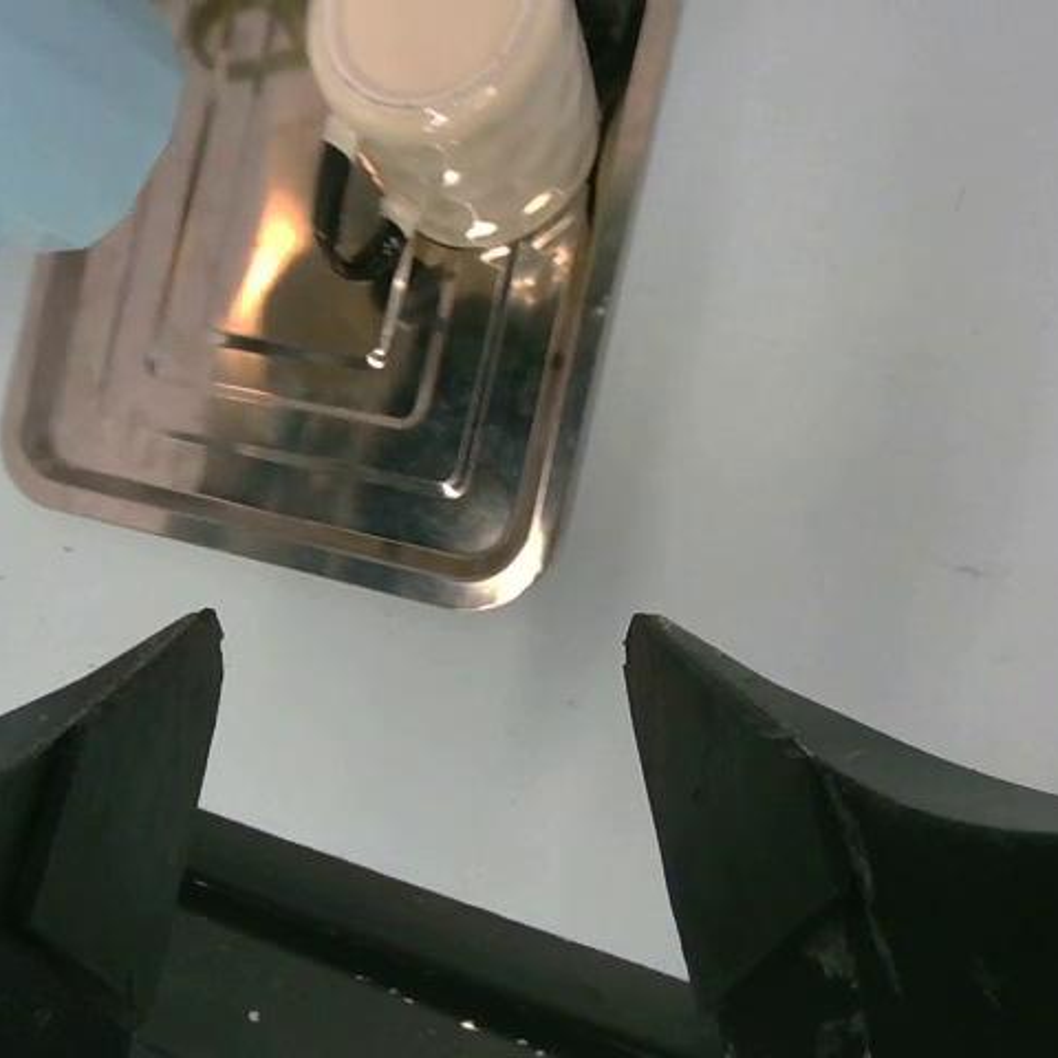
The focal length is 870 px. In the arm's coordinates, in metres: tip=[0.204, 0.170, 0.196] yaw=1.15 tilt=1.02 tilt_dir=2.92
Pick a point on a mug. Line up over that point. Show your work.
Mug: pixel (466, 104)
Spot straight below the gripper: (576, 625)
Offset right in the picture ≈ -0.016 m
Offset up in the picture ≈ 0.155 m
Picture right, in the arm's axes = (cos(yaw), sin(yaw)) = (cos(1.15), sin(1.15)) = (0.408, 0.913)
Picture up, in the arm's axes = (-sin(yaw), cos(yaw)) = (-0.913, 0.408)
Move = offset right × picture right + offset up × picture up = -0.016 × (0.408, 0.913) + 0.155 × (-0.913, 0.408) = (-0.148, 0.049) m
New position = tip + move = (0.204, 0.170) + (-0.148, 0.049) = (0.056, 0.219) m
Length of the move = √((-0.148)² + 0.049²) = 0.156 m
Already lined up (within 0.02 m)? 0.156 ≥ 0.02, so no
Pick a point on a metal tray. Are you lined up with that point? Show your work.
Metal tray: pixel (221, 395)
Spot straight below the gripper: (576, 625)
Offset right in the picture ≈ -0.148 m
Offset up in the picture ≈ 0.099 m
Picture right, in the arm's axes = (cos(yaw), sin(yaw)) = (cos(1.15), sin(1.15)) = (0.408, 0.913)
Picture up, in the arm's axes = (-sin(yaw), cos(yaw)) = (-0.913, 0.408)
Move = offset right × picture right + offset up × picture up = -0.148 × (0.408, 0.913) + 0.099 × (-0.913, 0.408) = (-0.151, -0.095) m
New position = tip + move = (0.204, 0.170) + (-0.151, -0.095) = (0.053, 0.075) m
Length of the move = √((-0.151)² + (-0.095)²) = 0.178 m
Lined up (within 0.02 m)? 0.178 ≥ 0.02, so no
